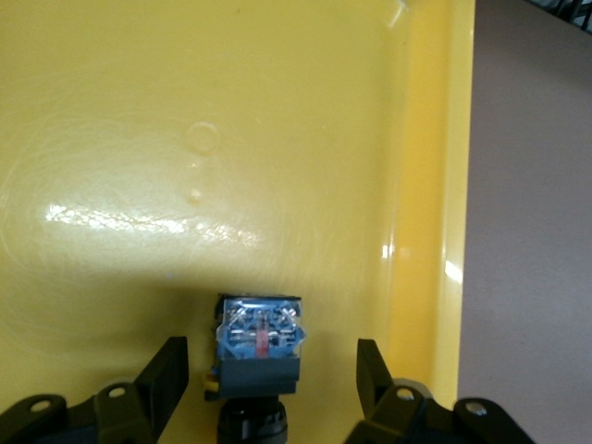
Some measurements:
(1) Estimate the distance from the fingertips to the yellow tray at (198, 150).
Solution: 10.3 cm
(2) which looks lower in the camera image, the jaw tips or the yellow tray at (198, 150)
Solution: the jaw tips
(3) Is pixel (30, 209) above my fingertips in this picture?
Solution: yes
